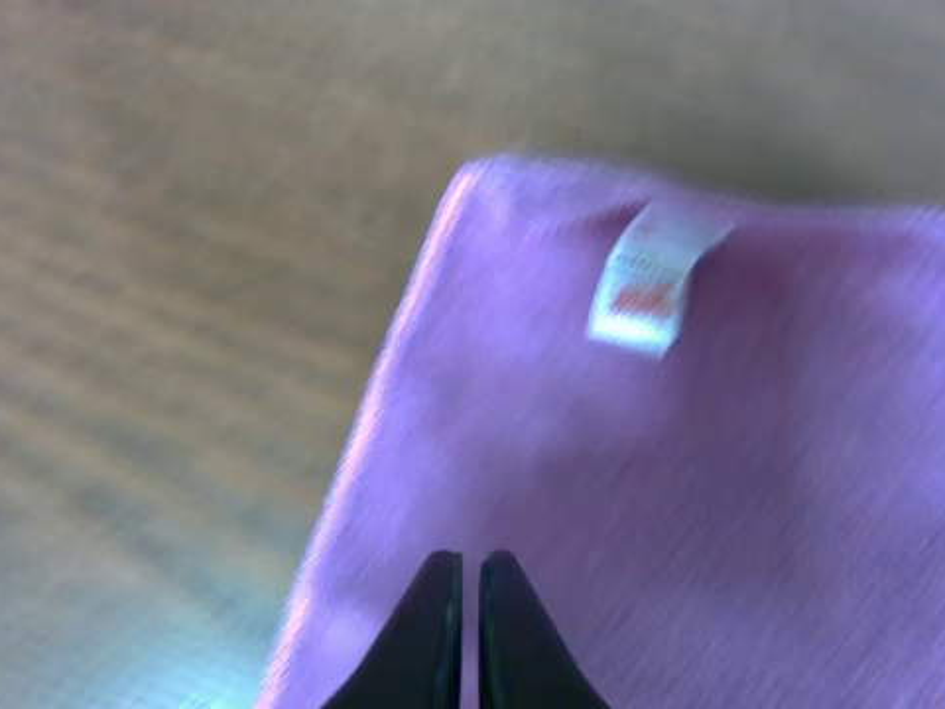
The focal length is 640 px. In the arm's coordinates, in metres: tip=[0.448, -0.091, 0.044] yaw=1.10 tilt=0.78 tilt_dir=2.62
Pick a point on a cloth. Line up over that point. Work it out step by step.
Cloth: at (784, 503)
Where the gripper would land: (453, 577)
Error right in the picture ~ 0.078 m
Error up in the picture ~ 0.017 m
Picture right, in the arm's axes = (cos(yaw), sin(yaw)) = (cos(1.10), sin(1.10)) = (0.454, 0.891)
Picture up, in the arm's axes = (-sin(yaw), cos(yaw)) = (-0.891, 0.454)
Move = error right * picture right + error up * picture up = 0.078 * (0.454, 0.891) + 0.017 * (-0.891, 0.454) = (0.020, 0.077) m
New position = tip + move = (0.448, -0.091) + (0.020, 0.077) = (0.468, -0.014) m
Distance to move = sqrt(0.020**2 + 0.077**2) = 0.080 m
Already lined up (within 0.02 m)? 0.080 >= 0.02, so no
